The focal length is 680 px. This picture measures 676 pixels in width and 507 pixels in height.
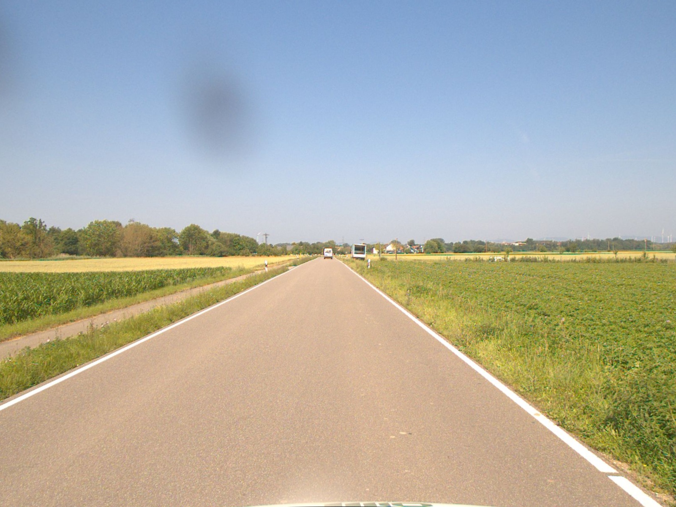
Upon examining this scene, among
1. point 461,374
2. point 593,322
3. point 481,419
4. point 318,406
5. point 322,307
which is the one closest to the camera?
point 481,419

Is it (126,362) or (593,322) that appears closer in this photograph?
(126,362)

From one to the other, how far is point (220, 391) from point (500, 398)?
10.1ft

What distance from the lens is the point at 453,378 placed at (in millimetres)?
8366

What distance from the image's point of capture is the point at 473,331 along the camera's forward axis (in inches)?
438

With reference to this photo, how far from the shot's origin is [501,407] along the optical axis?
6820 mm

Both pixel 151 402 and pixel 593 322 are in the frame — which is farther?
pixel 593 322

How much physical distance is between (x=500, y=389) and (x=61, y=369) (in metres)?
6.03

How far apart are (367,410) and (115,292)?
959 inches

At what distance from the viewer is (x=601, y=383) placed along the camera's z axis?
6966 mm

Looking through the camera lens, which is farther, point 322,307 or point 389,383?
point 322,307

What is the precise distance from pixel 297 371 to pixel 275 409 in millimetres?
2031

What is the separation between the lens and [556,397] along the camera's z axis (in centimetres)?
702

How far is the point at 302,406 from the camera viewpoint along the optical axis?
684cm

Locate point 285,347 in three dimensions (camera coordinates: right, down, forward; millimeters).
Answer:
(-842, 1443, 11047)

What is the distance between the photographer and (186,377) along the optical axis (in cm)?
874

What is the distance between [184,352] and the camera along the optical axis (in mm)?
11021

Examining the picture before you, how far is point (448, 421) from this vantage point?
6284 millimetres

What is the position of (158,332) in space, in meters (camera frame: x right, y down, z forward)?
(-3.72, 1.57, 14.18)

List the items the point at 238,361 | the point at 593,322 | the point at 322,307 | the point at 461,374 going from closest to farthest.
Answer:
the point at 461,374 → the point at 238,361 → the point at 593,322 → the point at 322,307

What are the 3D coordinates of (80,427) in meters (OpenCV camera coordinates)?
(-2.35, 1.51, 6.24)

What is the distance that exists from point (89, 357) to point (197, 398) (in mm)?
4177

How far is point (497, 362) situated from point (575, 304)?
41.9 ft
